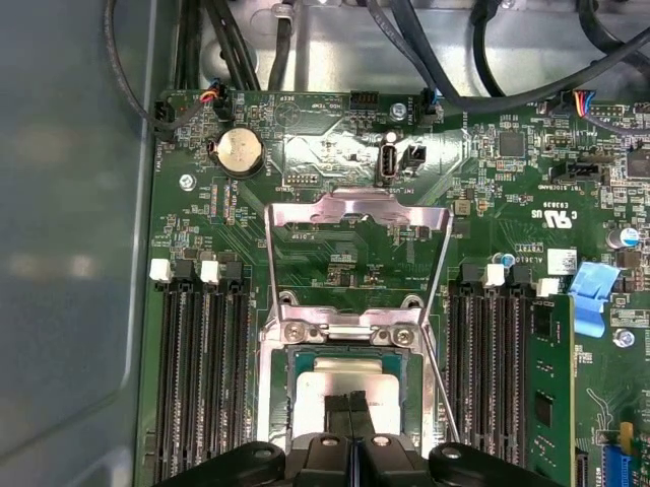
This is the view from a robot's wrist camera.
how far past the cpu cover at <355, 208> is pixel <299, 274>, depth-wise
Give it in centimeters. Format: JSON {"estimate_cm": 5.1}
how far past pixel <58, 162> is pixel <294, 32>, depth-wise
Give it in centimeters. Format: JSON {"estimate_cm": 8.0}
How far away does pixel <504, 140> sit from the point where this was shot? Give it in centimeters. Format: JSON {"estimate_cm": 18.2}
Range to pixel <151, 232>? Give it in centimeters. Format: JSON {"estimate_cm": 18.0}
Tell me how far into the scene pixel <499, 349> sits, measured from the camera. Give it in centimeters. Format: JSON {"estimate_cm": 17.1}
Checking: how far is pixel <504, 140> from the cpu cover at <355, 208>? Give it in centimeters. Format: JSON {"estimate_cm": 9.7}
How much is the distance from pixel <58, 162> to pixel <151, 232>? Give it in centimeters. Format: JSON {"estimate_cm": 6.1}
